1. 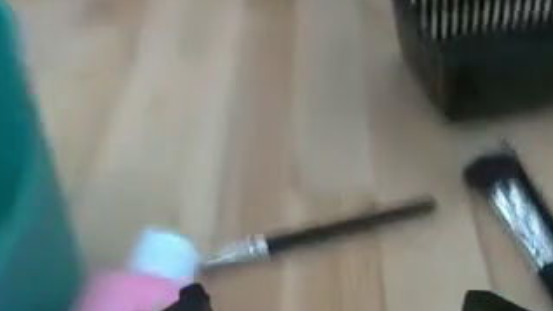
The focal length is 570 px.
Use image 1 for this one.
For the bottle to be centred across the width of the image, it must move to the right.
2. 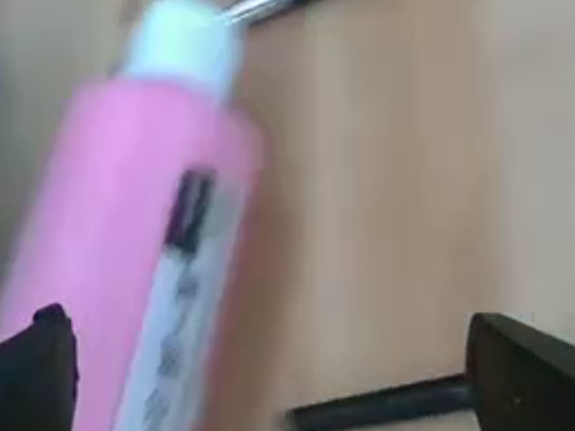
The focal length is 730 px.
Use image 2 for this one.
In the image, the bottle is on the left.
